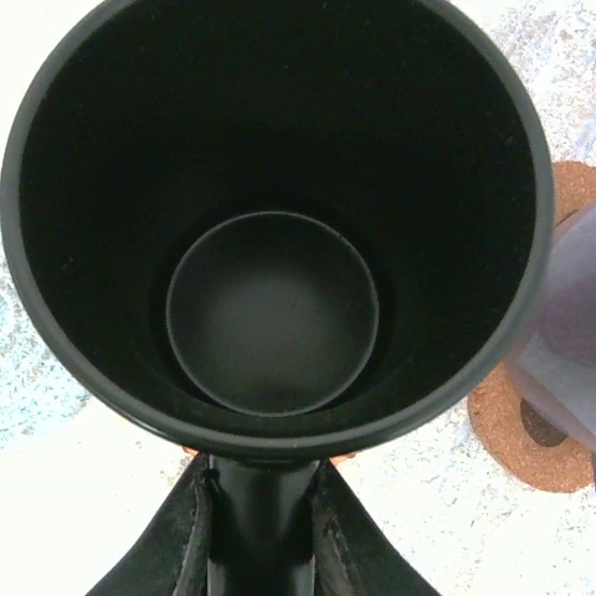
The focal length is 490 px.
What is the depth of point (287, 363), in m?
0.124
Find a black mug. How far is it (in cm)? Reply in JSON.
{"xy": [277, 207], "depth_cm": 13.1}
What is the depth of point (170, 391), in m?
0.097
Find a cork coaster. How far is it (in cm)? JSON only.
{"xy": [545, 458], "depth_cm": 16.6}
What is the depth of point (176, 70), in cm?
9.2
